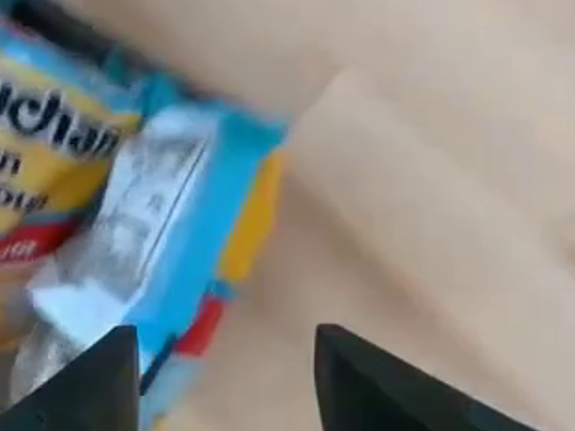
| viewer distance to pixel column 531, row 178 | 23.4 centimetres |
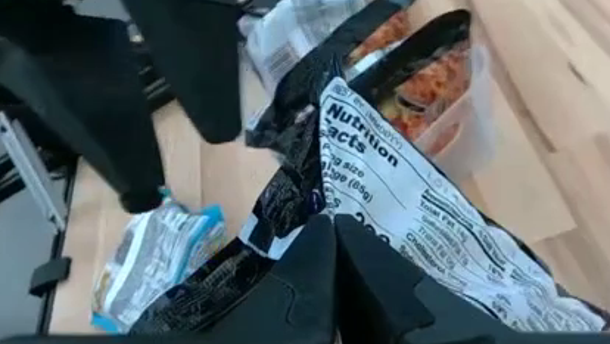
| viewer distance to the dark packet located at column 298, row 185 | 13.4 centimetres |
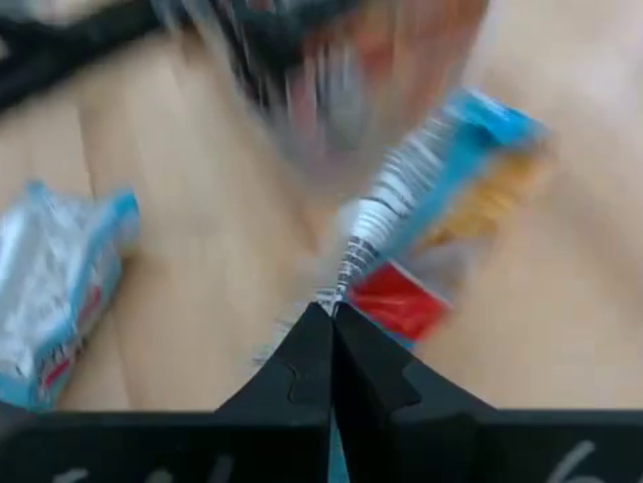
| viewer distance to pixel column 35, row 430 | 3.2 centimetres |
